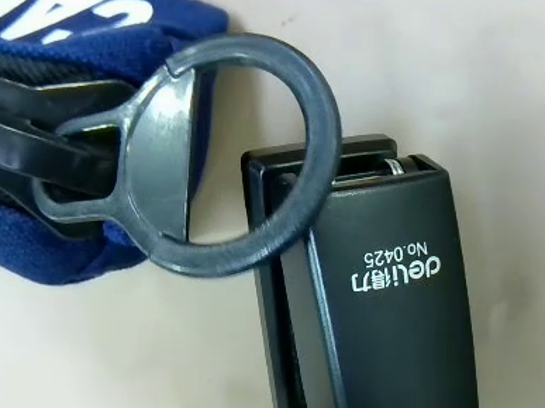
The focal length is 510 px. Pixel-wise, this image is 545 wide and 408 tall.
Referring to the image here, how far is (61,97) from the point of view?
0.320ft

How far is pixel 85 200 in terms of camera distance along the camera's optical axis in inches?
3.88

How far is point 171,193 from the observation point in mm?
98

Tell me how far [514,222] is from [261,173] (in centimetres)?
8.0

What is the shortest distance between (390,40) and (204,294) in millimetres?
102

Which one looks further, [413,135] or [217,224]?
[217,224]

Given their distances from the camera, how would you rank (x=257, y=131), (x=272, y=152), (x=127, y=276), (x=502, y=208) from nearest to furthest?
(x=272, y=152)
(x=502, y=208)
(x=257, y=131)
(x=127, y=276)

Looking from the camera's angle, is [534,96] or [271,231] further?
[534,96]

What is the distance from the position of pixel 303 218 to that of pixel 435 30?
87mm

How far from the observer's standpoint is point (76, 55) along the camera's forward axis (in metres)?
0.101

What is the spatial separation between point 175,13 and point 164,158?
0.231 feet

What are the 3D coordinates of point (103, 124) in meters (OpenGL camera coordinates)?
(-0.034, 0.016, -0.098)

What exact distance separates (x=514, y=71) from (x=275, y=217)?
0.092 m

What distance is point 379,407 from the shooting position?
0.284ft

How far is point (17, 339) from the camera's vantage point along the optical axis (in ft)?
0.678

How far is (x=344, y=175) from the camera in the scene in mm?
98

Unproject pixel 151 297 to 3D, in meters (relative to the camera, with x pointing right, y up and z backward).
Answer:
(-0.044, -0.033, -0.179)

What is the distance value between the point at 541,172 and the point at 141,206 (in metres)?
0.109

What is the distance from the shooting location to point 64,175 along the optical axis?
0.096 m

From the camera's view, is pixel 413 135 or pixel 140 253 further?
pixel 413 135

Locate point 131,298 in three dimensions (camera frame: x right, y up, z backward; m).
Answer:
(-0.052, -0.034, -0.182)

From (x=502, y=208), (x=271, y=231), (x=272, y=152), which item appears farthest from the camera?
(x=502, y=208)

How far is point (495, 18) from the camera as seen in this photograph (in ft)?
0.436
